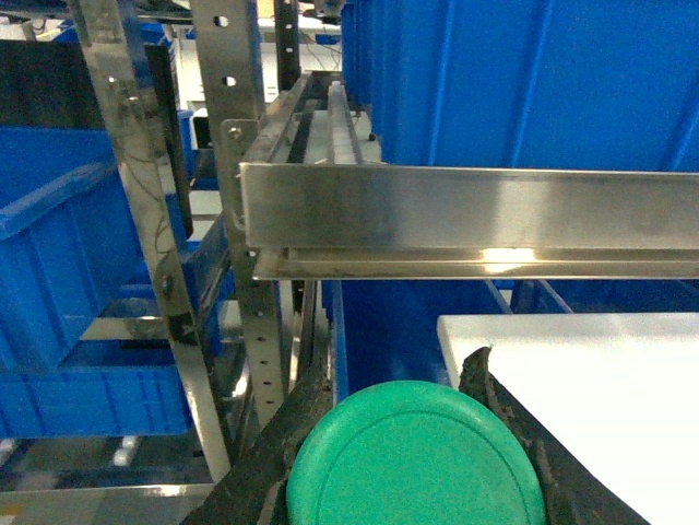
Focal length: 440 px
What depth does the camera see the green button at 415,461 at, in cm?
Looks like 6.7cm.
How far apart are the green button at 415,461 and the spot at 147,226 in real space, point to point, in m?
Best guess: 0.464m.
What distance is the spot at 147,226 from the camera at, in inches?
That's 18.3in.
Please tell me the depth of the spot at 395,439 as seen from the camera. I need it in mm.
69mm.
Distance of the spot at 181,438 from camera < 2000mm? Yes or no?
Yes.
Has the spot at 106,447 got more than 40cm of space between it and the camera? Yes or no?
Yes.
